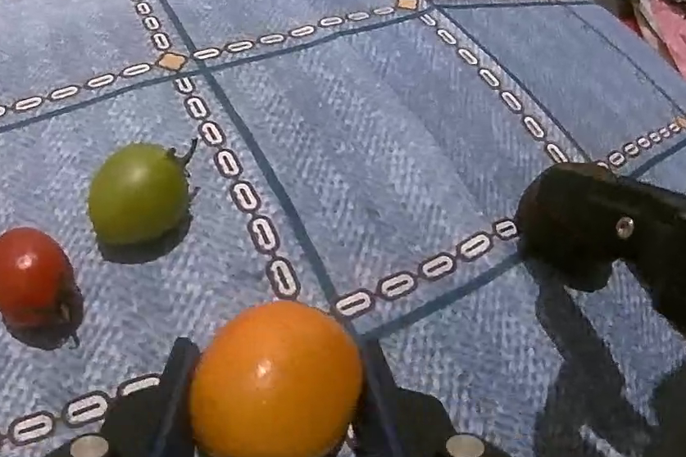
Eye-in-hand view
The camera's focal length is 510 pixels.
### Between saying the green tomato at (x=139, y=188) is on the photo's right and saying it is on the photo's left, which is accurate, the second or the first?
the second

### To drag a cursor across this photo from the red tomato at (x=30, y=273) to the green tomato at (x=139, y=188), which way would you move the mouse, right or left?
right

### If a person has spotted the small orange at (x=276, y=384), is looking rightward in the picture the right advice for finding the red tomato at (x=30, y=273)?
no

